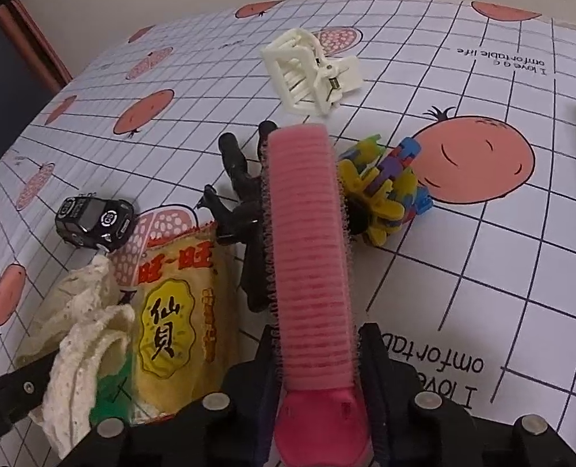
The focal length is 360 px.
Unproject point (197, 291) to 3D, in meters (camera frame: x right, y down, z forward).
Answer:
(-0.036, 0.023, 0.135)

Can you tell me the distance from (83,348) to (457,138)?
0.198 m

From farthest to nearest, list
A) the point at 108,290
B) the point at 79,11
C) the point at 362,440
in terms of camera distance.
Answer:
the point at 79,11 > the point at 108,290 > the point at 362,440

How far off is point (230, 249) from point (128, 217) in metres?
0.087

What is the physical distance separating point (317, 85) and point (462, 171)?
89 mm

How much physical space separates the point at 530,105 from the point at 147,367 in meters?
0.236

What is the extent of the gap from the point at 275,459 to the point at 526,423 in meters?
0.089

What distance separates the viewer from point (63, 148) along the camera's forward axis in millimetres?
353

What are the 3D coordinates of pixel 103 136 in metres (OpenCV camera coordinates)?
(-0.190, -0.099, 0.317)

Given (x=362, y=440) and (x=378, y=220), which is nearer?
(x=362, y=440)

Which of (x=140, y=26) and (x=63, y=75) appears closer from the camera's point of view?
(x=140, y=26)

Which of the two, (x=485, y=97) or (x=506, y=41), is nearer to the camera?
(x=485, y=97)

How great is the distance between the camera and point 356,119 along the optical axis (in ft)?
0.651

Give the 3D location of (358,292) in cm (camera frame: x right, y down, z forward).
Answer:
(2.8, 2.4, 13.9)

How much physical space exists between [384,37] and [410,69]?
0.061 m

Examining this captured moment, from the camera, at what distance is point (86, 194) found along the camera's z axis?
0.860 ft

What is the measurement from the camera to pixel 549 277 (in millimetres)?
112

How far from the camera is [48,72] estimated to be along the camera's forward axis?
3.743 ft

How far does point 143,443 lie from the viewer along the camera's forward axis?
65mm

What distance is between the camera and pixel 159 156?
24.8 cm

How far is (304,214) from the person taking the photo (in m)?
0.101

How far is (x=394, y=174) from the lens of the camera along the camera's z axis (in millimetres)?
126

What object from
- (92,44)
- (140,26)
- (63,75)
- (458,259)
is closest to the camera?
(458,259)
